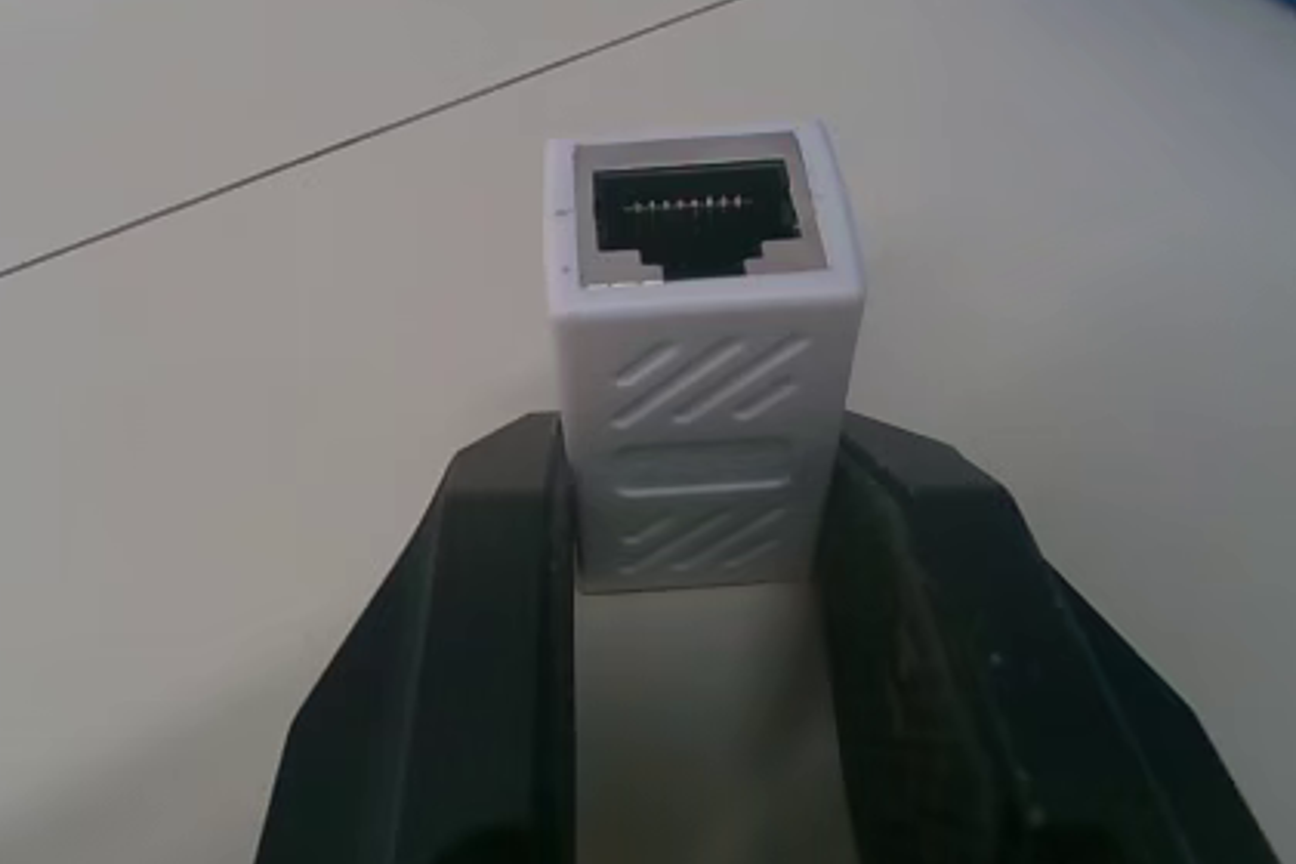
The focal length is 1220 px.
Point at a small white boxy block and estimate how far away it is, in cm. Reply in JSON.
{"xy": [705, 288], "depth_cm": 7.9}
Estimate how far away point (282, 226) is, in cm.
13.7
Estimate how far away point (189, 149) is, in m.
0.146
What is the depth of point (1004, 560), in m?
0.071
